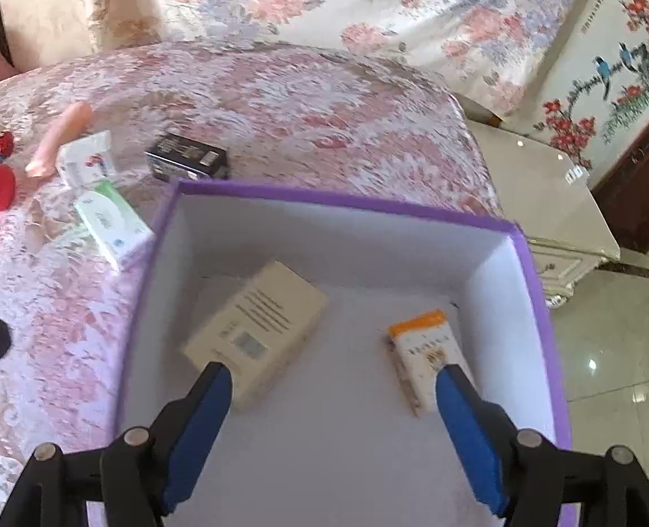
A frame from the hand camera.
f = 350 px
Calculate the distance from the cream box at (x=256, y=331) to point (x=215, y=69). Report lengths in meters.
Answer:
Roughly 0.475 meters.
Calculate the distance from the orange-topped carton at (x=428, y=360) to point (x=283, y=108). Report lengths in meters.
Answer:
Roughly 0.369 meters.
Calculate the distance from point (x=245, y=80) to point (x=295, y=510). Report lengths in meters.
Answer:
Roughly 0.543 meters.
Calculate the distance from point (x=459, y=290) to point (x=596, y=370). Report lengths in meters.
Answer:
Roughly 1.354 meters.
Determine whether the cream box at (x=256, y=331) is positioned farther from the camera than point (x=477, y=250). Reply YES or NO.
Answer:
NO
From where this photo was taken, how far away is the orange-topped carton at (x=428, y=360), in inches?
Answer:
9.6 inches from the camera.
